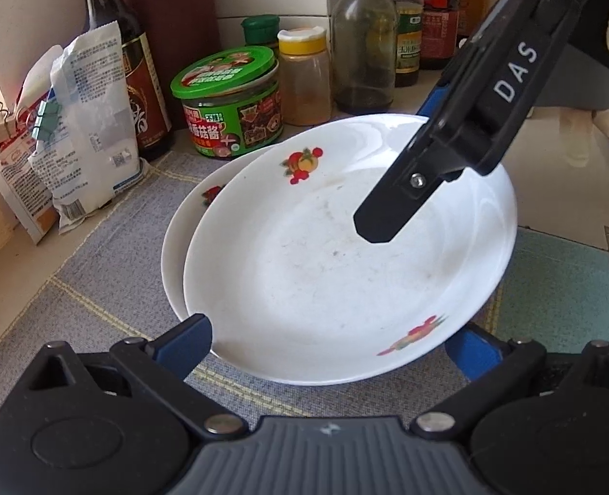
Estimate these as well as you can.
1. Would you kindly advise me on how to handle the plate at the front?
Please grip it gently but securely by the rim and keep it steady, as it could chip or break if dropped.
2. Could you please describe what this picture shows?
A black gripper is positioned around two white plates with floral decorations on a grey cloth, with jars, bottles and packets on the counter behind them.
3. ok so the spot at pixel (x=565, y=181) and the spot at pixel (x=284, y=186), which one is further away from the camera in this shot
The spot at pixel (x=565, y=181), I'd say.
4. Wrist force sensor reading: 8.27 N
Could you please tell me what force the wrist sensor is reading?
The wrist force sensor is reading 8.27 N.
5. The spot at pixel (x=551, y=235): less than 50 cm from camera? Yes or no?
yes
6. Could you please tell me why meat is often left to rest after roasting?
Resting helps the meat keep more of its juices when it is sliced.
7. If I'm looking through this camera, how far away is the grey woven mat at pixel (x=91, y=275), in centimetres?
Around 25.0 cm.
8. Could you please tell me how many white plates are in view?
Two plates.
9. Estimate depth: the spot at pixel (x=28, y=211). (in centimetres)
26.6 cm or so.
